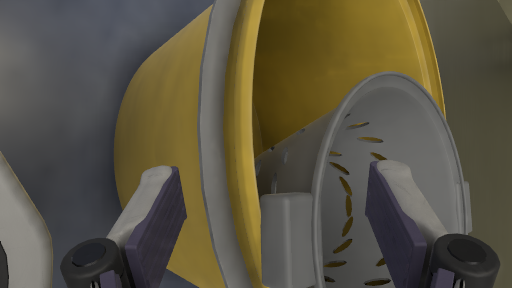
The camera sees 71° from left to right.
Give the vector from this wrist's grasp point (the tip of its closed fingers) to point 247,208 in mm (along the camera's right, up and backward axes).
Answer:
(-11, -14, -68)

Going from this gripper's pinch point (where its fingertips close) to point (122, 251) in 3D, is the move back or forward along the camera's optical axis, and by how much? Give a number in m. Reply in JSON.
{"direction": "back", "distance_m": 0.028}

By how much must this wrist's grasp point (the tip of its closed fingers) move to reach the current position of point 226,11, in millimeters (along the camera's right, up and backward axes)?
(-25, 105, -94)

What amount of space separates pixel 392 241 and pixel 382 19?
12.97 inches

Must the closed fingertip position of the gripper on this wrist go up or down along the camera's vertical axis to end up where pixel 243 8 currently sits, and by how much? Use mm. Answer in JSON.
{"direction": "up", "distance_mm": 113}

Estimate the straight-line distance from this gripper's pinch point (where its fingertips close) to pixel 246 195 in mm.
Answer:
68

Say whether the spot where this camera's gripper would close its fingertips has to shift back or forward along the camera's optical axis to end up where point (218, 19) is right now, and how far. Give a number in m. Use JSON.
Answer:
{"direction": "forward", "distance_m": 0.090}

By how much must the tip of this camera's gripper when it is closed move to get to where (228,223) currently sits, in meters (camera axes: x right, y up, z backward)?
(-0.023, -0.026, -0.082)

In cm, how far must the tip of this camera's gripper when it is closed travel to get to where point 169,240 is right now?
4.0

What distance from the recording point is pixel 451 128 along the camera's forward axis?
563 mm

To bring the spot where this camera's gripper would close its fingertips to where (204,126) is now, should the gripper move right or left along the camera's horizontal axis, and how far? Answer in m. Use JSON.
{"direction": "left", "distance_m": 0.037}

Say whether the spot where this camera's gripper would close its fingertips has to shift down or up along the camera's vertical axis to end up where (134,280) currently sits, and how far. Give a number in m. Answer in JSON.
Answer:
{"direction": "down", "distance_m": 0.018}

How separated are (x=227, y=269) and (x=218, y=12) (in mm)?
157

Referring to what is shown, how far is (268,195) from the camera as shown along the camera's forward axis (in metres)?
0.199

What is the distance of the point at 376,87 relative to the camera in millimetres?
260

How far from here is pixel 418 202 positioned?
0.110m

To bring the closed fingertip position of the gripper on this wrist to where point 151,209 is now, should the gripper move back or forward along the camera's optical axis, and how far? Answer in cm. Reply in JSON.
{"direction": "back", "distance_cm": 1.9}

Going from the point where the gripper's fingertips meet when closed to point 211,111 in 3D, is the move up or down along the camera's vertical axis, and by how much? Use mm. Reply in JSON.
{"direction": "up", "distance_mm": 41}

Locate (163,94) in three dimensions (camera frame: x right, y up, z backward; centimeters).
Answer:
(-8.1, 4.3, -31.7)

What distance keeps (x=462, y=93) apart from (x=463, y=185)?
1.082 ft
